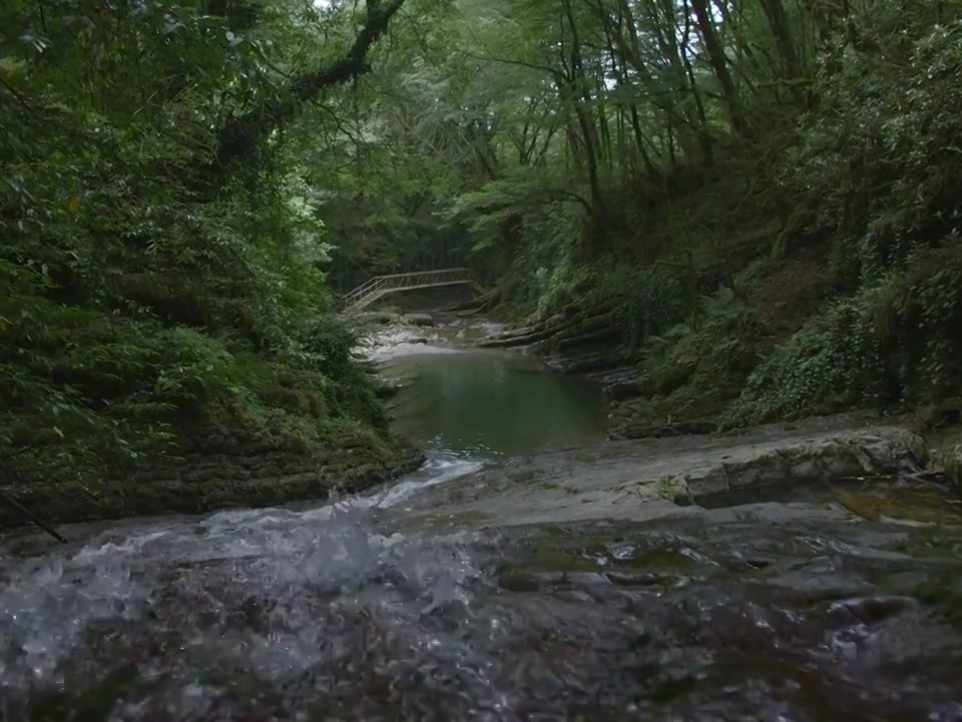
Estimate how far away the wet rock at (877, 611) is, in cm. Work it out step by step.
Endpoints: (827, 609), (916, 604)
True size ≈ 34.0 cm
Apparent size = sqrt((916 - 827)^2 + (609 - 604)^2) = 89 px
Focal length ≈ 780 px
Distance = focal length * true size / apparent size = 780 * 34.0 / 89 = 298.0 cm
